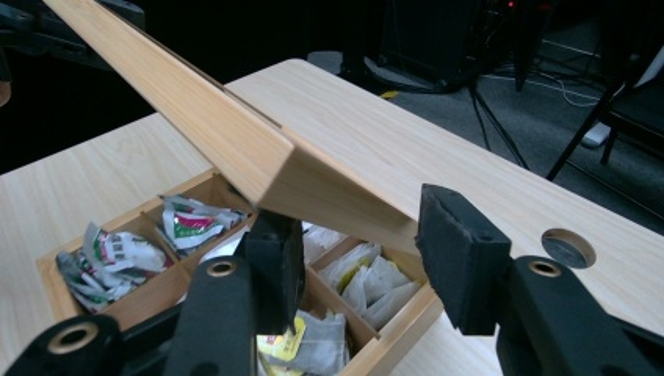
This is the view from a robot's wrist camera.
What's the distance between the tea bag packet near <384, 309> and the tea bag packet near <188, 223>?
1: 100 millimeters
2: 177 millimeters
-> 2
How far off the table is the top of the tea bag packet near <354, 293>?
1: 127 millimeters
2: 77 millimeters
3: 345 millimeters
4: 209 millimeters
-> 2
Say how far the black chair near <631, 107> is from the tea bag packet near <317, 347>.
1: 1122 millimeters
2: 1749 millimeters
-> 1
